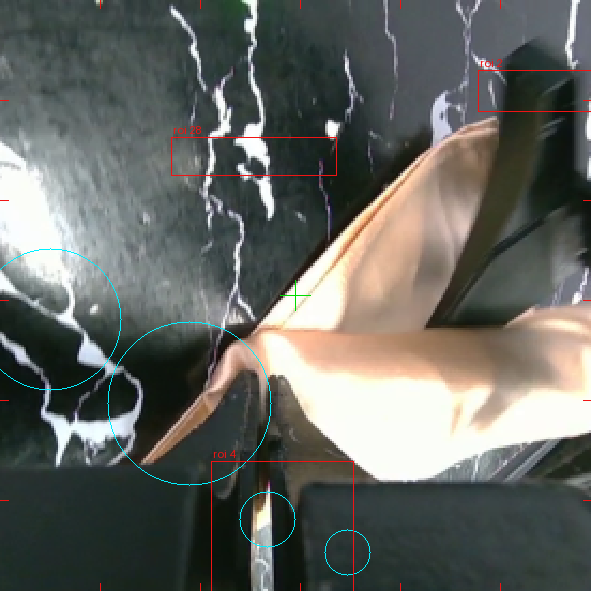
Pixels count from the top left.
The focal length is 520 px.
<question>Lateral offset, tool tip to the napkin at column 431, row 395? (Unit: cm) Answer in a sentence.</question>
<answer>Relative to the jaws, the side-to-side position of the napkin at column 431, row 395 is 5.4 cm to the right.</answer>
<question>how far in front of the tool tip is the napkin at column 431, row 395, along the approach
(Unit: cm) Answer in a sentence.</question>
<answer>For the fingertips to be even with the napkin at column 431, row 395, the arm must advance 1.1 cm.</answer>
